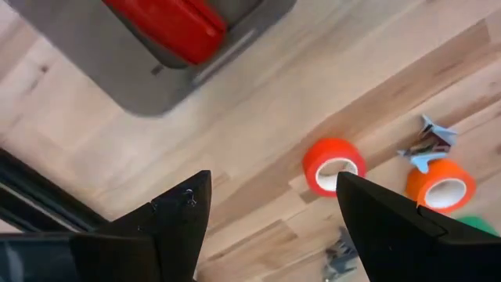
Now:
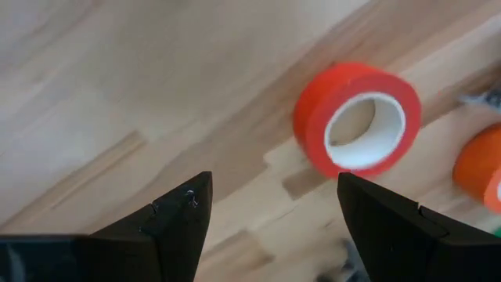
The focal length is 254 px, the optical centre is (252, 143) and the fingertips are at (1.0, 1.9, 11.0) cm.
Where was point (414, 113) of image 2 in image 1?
[361, 166]
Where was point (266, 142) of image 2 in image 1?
[289, 176]
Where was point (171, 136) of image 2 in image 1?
[241, 174]
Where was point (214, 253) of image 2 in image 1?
[263, 232]
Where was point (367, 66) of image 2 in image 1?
[338, 142]
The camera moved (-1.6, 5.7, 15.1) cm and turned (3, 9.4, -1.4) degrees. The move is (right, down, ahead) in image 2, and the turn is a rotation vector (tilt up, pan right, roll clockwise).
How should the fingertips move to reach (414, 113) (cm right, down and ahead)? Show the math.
Match in image 1: (361, 166)
Lens distortion: small
Corrected for the turn = (361, 166) rotated by (-3, -9.4, 1.4) degrees = (314, 180)
Disparity in x = 314 - 414 = -100 px
Pixels from centre = 314 - 252 = 62 px
Depth = (focal length * move right - pixels from centre * move ahead) / disparity = (254 * (-1.6) - 62 * 15.1) / (-100) = (-406.4 - 936.2) / (-100) = -1342.6 / (-100) = 13.4 cm
Right of the camera = (x - centre x) * depth / focal length = (414 - 252) * 13.4 / 254 = 8.5 cm
Down from the camera = (y - centre y) * depth / focal length = (113 - 143) * 13.4 / 254 = -1.6 cm
Offset = (right, down, depth) - fingertips = (8.5, -1.6, 13.4) - (1.0, 1.9, 11.0) = (7.5, -3.5, 2.4) cm
Is that point where the fingertips would close? no
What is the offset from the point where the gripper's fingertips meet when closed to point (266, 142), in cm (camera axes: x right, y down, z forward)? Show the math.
Match in image 1: (289, 176)
Lens distortion: small
Corrected for the turn = (289, 176) rotated by (-3, -9.4, 1.4) degrees = (246, 190)
Disparity in y = 190 - 142 = 48 px
Pixels from centre = 190 - 143 = 47 px
Depth = (focal length * move down - pixels from centre * move ahead) / disparity = (254 * 5.7 - 47 * 15.1) / 48 = (1447.8 - 709.7) / 48 = 738.1 / 48 = 15.4 cm
Right of the camera = (x - centre x) * depth / focal length = (266 - 252) * 15.4 / 254 = 0.8 cm
Down from the camera = (y - centre y) * depth / focal length = (142 - 143) * 15.4 / 254 = -0.1 cm
Offset = (right, down, depth) - fingertips = (0.8, -0.1, 15.4) - (1.0, 1.9, 11.0) = (-0.2, -2.0, 4.4) cm
Is that point where the fingertips would close? no
